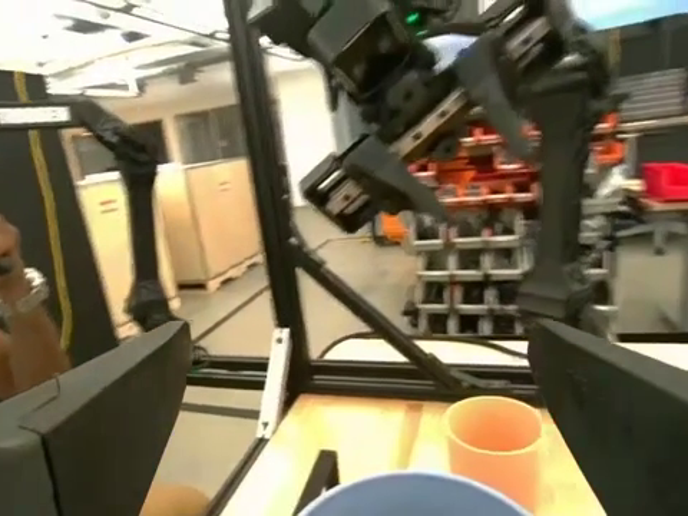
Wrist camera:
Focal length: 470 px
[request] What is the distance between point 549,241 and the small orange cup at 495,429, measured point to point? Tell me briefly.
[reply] I'd say 26.0cm.
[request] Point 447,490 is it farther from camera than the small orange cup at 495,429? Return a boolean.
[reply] false
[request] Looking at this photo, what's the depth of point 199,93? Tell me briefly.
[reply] Maybe 474.2cm.
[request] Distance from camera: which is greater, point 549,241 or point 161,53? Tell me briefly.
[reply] The farther one is point 161,53.
